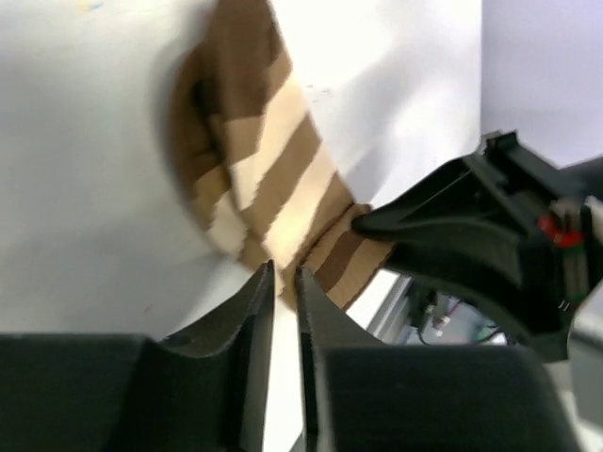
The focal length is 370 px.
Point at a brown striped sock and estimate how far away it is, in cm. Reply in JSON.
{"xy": [270, 198], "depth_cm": 18.4}
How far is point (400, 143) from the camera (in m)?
0.329
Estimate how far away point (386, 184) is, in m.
0.315
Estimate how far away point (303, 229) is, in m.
0.208
